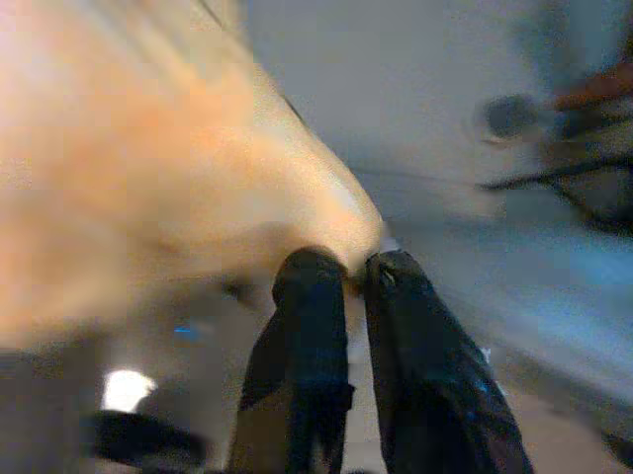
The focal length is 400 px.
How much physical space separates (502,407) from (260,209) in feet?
0.216

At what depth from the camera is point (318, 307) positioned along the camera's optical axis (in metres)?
0.073

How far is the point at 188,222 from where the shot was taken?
102 mm

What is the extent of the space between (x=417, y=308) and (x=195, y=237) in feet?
0.196

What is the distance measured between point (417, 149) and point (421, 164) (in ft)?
0.115

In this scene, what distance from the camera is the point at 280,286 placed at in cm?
8.3

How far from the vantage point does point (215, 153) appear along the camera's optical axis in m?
0.098

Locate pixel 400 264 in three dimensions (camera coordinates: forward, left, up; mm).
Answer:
(87, -17, -6)

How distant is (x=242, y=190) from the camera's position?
99mm

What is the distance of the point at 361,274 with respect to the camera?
0.096m

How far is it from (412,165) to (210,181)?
0.836m

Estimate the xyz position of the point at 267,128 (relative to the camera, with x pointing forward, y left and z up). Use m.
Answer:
(0.095, 0.013, 0.026)

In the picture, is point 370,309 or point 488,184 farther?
point 488,184

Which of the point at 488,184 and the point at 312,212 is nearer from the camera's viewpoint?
the point at 312,212

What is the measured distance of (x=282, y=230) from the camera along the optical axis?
0.323ft

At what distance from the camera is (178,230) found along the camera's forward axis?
103 mm

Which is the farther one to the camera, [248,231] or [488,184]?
[488,184]

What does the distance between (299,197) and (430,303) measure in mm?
41

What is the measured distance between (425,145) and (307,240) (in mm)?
876

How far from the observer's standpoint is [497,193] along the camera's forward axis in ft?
3.171

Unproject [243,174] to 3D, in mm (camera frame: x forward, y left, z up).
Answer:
(98, 19, 15)
